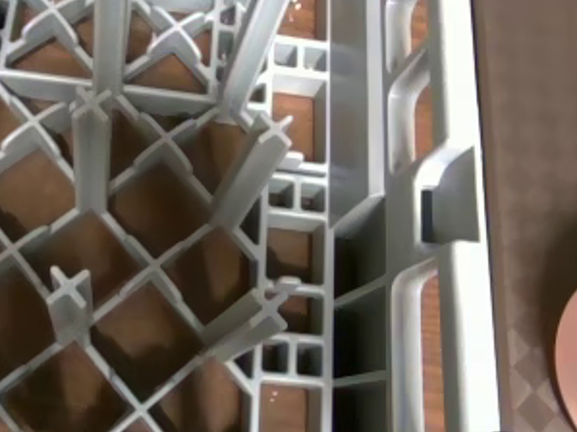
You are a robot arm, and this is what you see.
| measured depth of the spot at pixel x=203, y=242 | 26.0 cm |
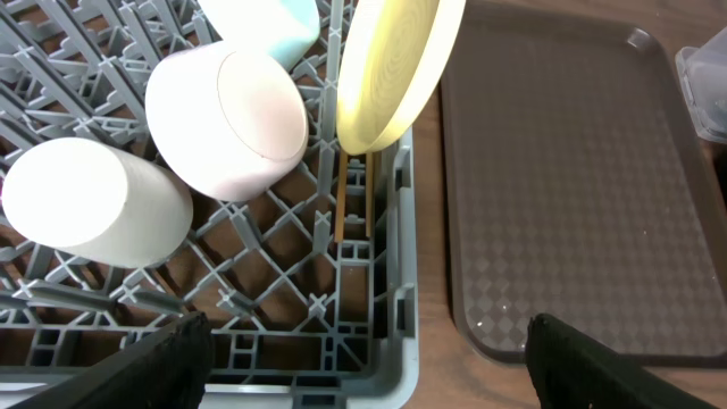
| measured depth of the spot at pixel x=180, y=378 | 8.5 cm |
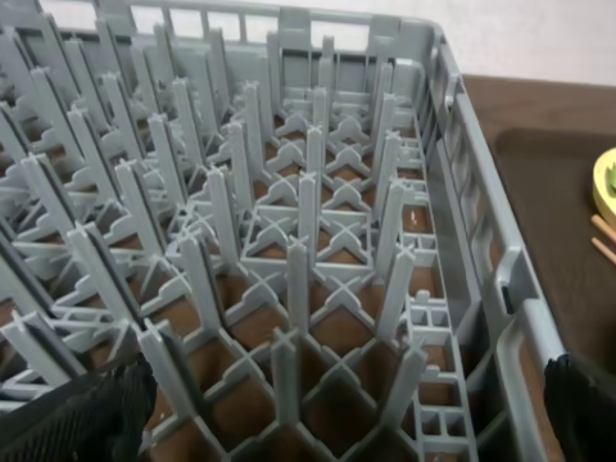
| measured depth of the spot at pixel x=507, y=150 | 42.3 cm |
